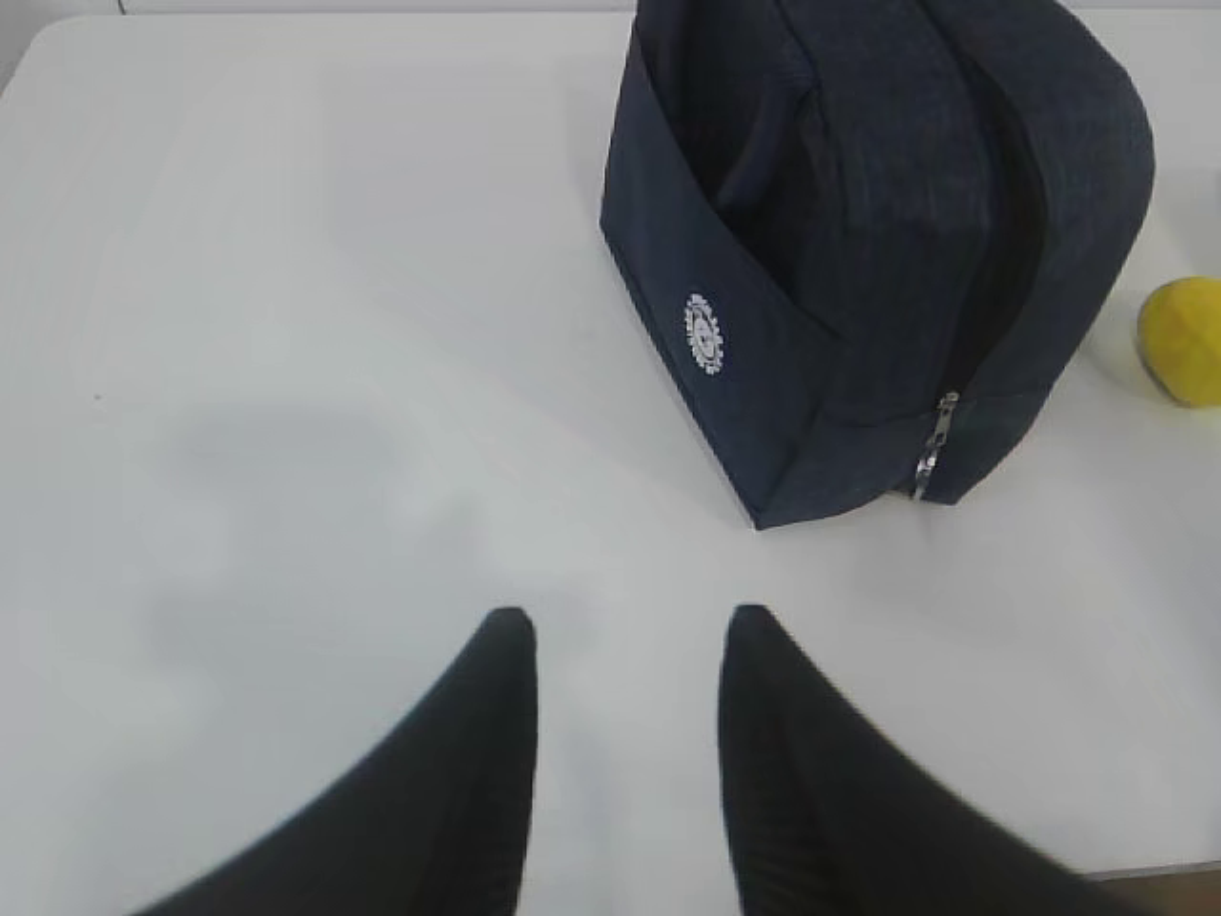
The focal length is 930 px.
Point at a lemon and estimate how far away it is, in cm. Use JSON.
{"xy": [1183, 342], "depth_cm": 40.8}
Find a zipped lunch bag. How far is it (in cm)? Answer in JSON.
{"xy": [859, 229], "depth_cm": 25.9}
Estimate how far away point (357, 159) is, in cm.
49.8
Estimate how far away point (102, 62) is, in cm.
53.2
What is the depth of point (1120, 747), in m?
0.33
